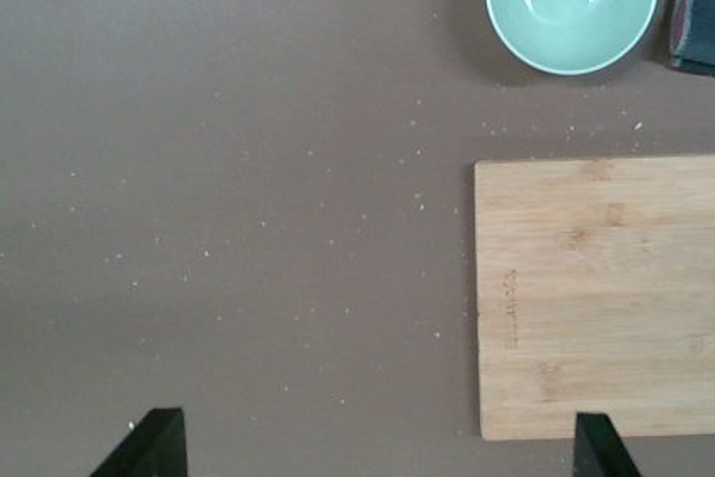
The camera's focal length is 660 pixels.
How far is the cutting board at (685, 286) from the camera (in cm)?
56.2
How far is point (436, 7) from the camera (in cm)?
51.3
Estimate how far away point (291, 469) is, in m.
0.58
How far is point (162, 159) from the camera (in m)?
0.54
